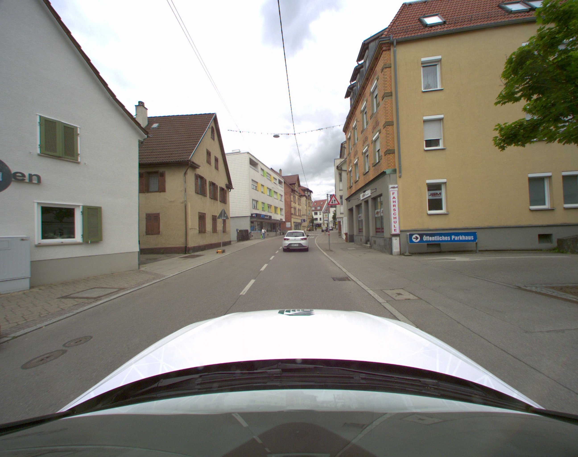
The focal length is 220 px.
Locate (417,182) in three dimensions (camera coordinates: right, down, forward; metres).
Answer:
(6.33, -2.26, 11.04)

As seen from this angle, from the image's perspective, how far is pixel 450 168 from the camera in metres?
10.8

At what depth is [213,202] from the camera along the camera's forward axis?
17981 mm

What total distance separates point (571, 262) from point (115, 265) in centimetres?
1506

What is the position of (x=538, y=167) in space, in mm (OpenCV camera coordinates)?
(11664, -2787, 10269)

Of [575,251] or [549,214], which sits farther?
[549,214]

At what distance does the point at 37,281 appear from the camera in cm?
612

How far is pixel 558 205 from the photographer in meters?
10.1

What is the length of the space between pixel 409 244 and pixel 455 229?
2.27 metres

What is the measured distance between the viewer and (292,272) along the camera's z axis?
7.48m

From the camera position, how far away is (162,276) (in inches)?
293

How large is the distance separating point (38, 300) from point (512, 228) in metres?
17.3

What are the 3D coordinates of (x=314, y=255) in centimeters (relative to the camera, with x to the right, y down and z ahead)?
(121, 159, 1220)

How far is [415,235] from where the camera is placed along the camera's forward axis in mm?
10322

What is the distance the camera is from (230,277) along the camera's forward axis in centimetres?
705

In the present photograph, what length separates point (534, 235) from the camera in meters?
10.2

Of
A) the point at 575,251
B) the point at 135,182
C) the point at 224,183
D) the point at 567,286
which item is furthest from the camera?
the point at 224,183

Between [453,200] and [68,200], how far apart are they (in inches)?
611

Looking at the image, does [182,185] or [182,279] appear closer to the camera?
[182,279]

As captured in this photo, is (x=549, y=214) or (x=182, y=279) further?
(x=549, y=214)

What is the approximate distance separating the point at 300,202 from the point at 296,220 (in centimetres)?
778

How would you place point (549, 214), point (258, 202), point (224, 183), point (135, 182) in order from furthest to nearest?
point (258, 202) → point (224, 183) → point (549, 214) → point (135, 182)

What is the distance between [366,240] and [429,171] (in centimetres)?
597
